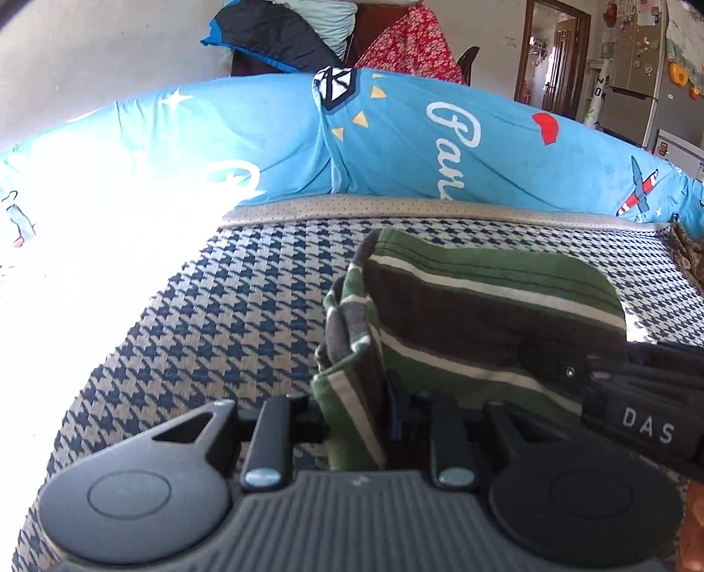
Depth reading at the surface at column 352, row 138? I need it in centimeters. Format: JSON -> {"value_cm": 35.9}
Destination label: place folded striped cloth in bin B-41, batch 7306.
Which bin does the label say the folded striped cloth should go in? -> The label says it should go in bin B-41.
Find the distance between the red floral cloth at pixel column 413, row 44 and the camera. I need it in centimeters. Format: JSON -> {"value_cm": 85.9}
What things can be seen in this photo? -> There is a striped folded cloth held by a black gripper, a patterned bed cover, a blue printed quilt, a red floral cloth, a fridge and a doorway.
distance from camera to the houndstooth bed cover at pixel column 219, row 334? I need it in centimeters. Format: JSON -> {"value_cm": 23.8}
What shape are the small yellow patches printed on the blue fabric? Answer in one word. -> Triangular
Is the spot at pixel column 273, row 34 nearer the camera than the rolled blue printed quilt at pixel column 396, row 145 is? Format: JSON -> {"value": false}
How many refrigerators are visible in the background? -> There is one refrigerator in the background.
